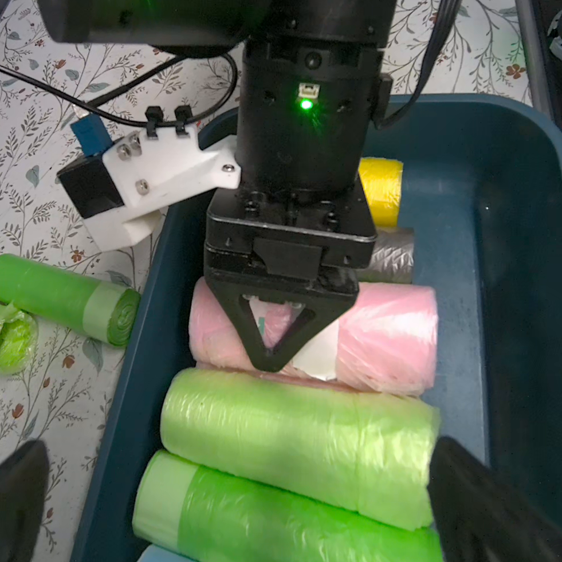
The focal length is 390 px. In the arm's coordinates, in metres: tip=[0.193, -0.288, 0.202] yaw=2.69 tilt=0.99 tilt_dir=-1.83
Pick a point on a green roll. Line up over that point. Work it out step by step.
Green roll: pixel (340, 447)
Going straight down, the gripper lands at: (296, 458)
Offset right in the picture ≈ 0.021 m
Offset up in the picture ≈ 0.005 m
Picture right, in the arm's axes = (cos(yaw), sin(yaw)) = (cos(2.69), sin(2.69)) = (-0.900, 0.436)
Picture up, in the arm's axes = (-sin(yaw), cos(yaw)) = (-0.436, -0.900)
Move = offset right · picture right + offset up · picture up = 0.021 · (-0.900, 0.436) + 0.005 · (-0.436, -0.900) = (-0.021, 0.005) m
New position = tip + move = (0.193, -0.288) + (-0.021, 0.005) = (0.172, -0.283) m
Length of the move = √((-0.021)² + 0.005²) = 0.022 m
Lined up before the move (within 0.02 m)? 0.022 ≥ 0.02, so no
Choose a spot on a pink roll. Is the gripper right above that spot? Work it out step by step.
Pink roll: pixel (386, 361)
Going straight down, the gripper lands at: (296, 458)
Offset right in the picture ≈ 0.047 m
Offset up in the picture ≈ 0.040 m
Picture right, in the arm's axes = (cos(yaw), sin(yaw)) = (cos(2.69), sin(2.69)) = (-0.900, 0.436)
Picture up, in the arm's axes = (-sin(yaw), cos(yaw)) = (-0.436, -0.900)
Move = offset right · picture right + offset up · picture up = 0.047 · (-0.900, 0.436) + 0.040 · (-0.436, -0.900) = (-0.060, -0.016) m
New position = tip + move = (0.193, -0.288) + (-0.060, -0.016) = (0.133, -0.304) m
Length of the move = √((-0.060)² + (-0.016)²) = 0.062 m
Lined up (within 0.02 m)? 0.062 ≥ 0.02, so no
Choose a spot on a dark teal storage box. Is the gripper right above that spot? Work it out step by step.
Dark teal storage box: pixel (523, 394)
Going straight down, the gripper lands at: (296, 458)
Offset right in the picture ≈ 0.125 m
Offset up in the picture ≈ 0.031 m
Picture right, in the arm's axes = (cos(yaw), sin(yaw)) = (cos(2.69), sin(2.69)) = (-0.900, 0.436)
Picture up, in the arm's axes = (-sin(yaw), cos(yaw)) = (-0.436, -0.900)
Move = offset right · picture right + offset up · picture up = 0.125 · (-0.900, 0.436) + 0.031 · (-0.436, -0.900) = (-0.126, 0.027) m
New position = tip + move = (0.193, -0.288) + (-0.126, 0.027) = (0.067, -0.261) m
Length of the move = √((-0.126)² + 0.027²) = 0.129 m
Lined up (within 0.02 m)? 0.129 ≥ 0.02, so no
